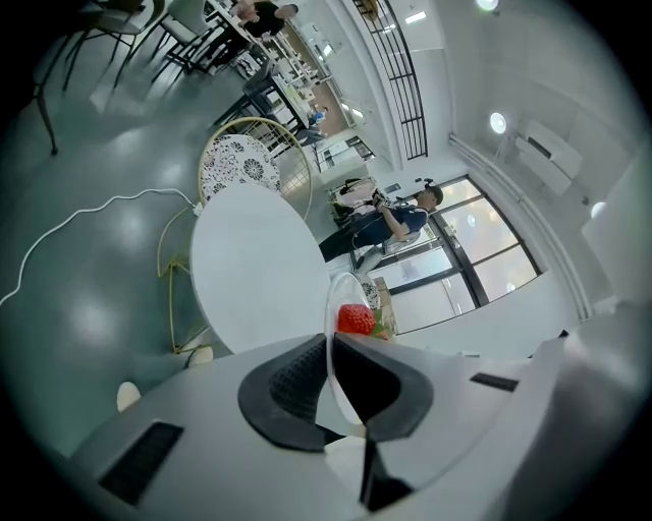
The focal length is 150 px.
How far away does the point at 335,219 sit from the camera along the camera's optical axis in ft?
14.012

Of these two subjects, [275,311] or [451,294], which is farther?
[451,294]

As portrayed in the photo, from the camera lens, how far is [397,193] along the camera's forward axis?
4.168 m

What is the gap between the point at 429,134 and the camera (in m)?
3.508

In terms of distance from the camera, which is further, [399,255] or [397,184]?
[397,184]

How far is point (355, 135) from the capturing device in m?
5.056

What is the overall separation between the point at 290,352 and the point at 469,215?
16.607 feet

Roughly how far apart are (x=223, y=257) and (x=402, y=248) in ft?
13.399

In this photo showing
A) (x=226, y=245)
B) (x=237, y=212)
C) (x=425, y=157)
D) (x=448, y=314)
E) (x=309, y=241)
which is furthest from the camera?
(x=425, y=157)

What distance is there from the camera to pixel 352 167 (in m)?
4.750

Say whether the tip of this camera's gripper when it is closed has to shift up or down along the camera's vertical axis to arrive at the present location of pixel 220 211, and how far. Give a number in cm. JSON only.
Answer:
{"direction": "up", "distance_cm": 14.0}

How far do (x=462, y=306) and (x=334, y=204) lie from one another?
13.518 ft

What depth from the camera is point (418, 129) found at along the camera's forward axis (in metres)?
3.418

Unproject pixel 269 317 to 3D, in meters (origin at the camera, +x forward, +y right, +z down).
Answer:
(0.271, -0.110, 0.113)

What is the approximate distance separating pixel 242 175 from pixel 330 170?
533.8 centimetres

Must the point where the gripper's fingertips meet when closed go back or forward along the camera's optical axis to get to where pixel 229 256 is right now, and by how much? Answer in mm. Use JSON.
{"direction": "forward", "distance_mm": 127}

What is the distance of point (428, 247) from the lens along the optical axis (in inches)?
135.28

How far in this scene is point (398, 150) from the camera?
12.915 ft

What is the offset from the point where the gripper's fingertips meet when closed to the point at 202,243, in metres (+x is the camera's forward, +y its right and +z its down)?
(0.084, -0.196, -0.076)

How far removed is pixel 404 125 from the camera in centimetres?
333.8

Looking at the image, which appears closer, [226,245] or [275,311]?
[226,245]

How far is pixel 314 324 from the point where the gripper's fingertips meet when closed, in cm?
32.6

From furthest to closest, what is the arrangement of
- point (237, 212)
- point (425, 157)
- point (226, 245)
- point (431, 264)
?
point (425, 157)
point (431, 264)
point (237, 212)
point (226, 245)

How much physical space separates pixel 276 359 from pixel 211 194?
1.802 feet

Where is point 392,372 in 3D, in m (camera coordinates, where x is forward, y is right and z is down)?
(0.056, 0.029, 0.051)

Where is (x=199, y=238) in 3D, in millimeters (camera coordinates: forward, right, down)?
(191, -192, -30)

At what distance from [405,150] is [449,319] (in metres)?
4.837
